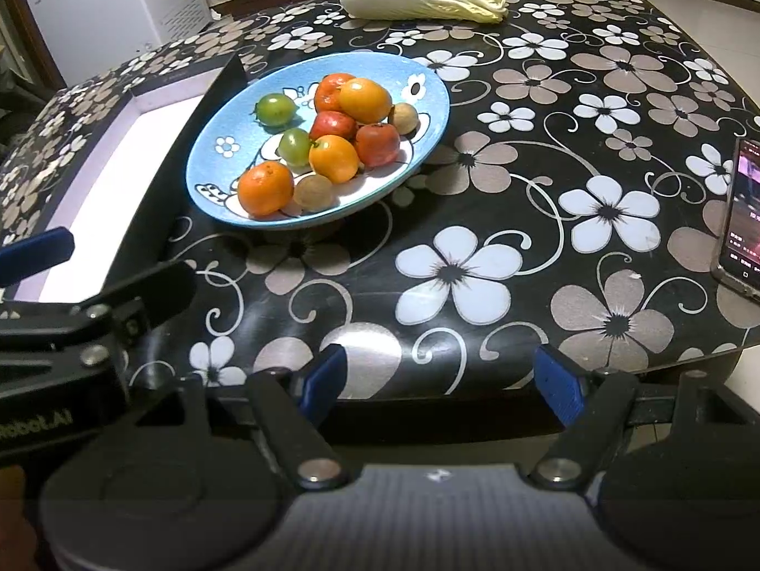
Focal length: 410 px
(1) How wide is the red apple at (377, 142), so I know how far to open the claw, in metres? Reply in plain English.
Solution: From the image, the width of the red apple at (377, 142) is estimated at 0.030 m.
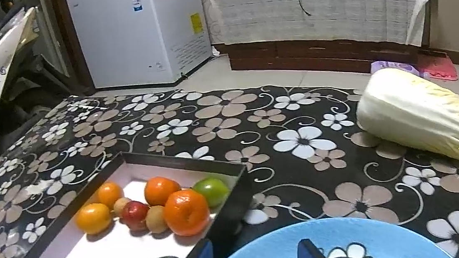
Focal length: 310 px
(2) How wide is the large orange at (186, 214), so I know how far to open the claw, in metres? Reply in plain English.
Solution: From the image, the width of the large orange at (186, 214) is estimated at 0.042 m.
